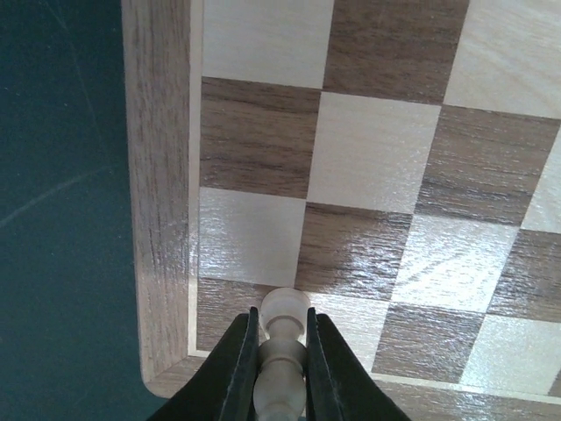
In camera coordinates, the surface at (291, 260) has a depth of 4 in.
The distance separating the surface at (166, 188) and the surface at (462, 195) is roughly 3 in.
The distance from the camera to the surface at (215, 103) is 4 in.
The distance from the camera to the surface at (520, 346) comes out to 4 in.
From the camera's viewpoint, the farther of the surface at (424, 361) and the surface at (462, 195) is the surface at (424, 361).
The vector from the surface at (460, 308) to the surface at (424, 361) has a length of 1 in.
